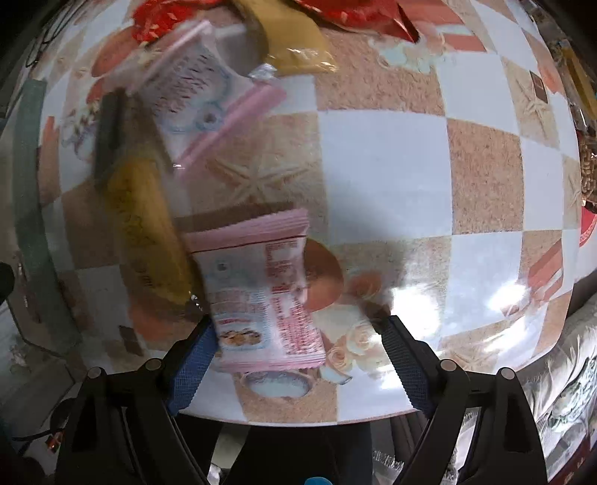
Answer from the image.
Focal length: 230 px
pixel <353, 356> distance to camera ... 117 millimeters
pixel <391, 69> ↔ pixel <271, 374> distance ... 171 millimeters
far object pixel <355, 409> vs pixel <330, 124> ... pixel <355, 409>
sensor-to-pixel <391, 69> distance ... 72 millimeters
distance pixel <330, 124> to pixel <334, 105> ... 9 millimeters
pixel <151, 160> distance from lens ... 90 millimeters
